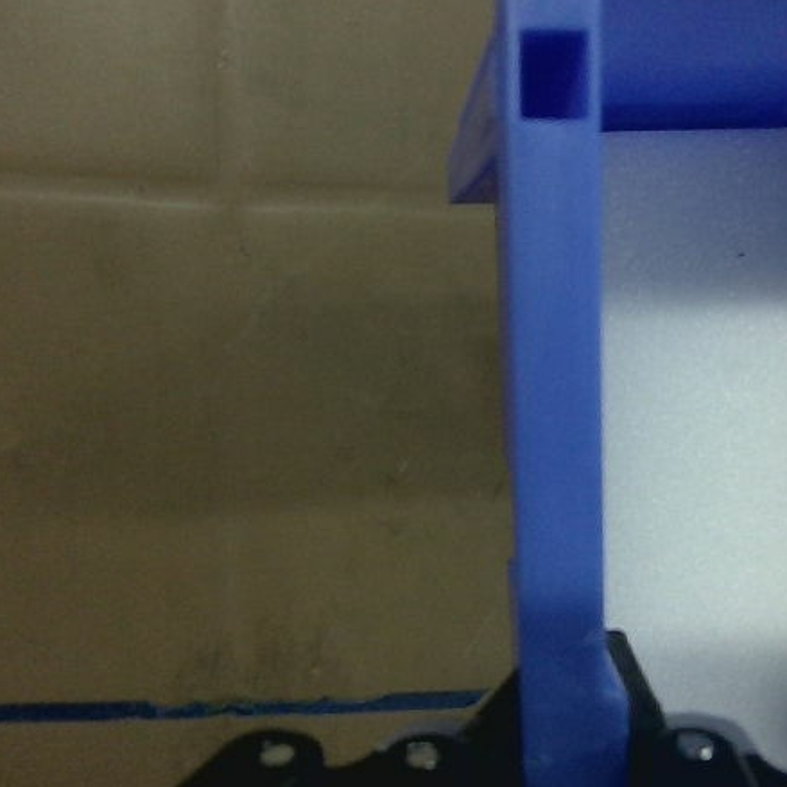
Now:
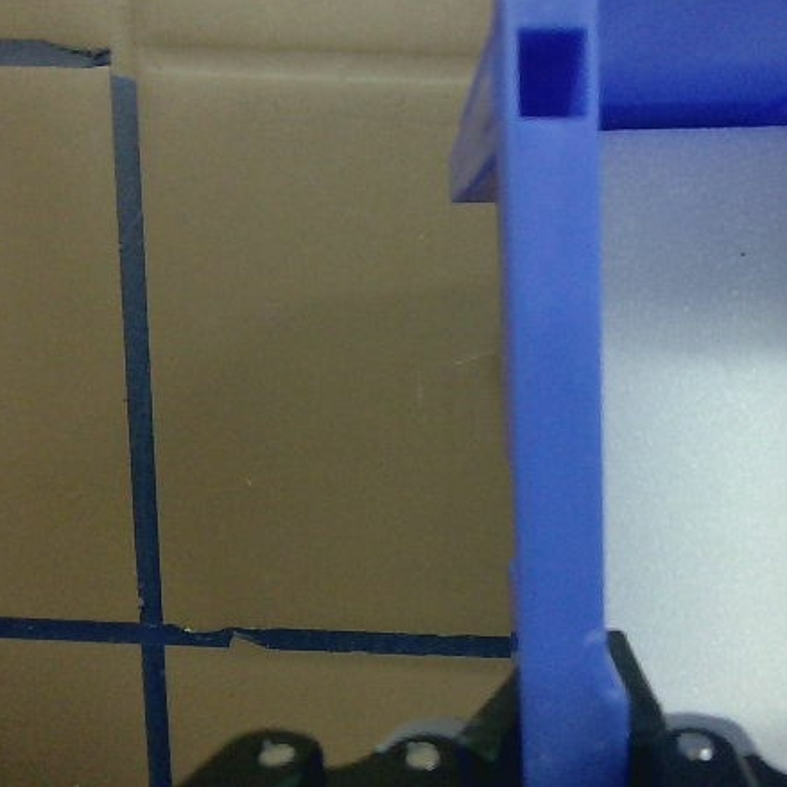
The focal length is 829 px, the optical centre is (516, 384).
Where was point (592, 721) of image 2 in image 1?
moved
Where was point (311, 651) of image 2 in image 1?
out of view
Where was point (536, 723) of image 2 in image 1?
moved
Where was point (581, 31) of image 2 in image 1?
moved
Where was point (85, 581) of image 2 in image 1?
out of view
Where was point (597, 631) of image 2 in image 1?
moved
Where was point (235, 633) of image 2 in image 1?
out of view
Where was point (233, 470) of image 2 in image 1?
out of view
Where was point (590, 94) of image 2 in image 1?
moved
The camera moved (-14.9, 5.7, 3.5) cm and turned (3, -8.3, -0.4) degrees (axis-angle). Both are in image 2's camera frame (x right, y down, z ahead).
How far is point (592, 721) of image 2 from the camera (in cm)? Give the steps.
Same point in image 1: it moved, so can't triangulate
Depth ≈ 10.7 cm
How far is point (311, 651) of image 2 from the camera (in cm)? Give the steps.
Same point in image 1: out of view, so can't triangulate
Depth ≈ 35.9 cm
